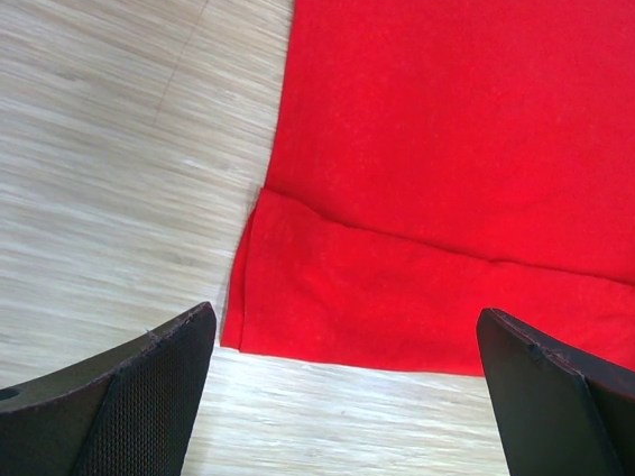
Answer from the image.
From the end effector fingertips to the red cloth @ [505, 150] it is 26.5 centimeters.
